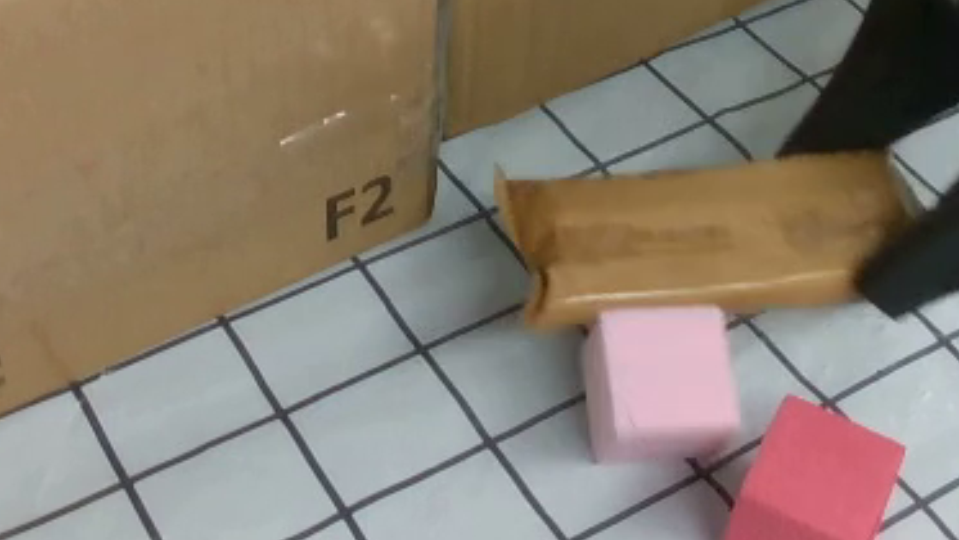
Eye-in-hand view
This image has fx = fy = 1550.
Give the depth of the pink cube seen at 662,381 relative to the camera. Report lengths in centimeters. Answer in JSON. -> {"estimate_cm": 43}
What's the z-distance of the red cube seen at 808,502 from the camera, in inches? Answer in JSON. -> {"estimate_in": 16}
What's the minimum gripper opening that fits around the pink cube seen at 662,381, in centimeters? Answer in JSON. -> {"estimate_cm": 4}
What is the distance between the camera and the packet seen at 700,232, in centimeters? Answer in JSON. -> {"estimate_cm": 46}
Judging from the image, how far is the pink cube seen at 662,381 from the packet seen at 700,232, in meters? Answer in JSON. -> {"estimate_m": 0.05}
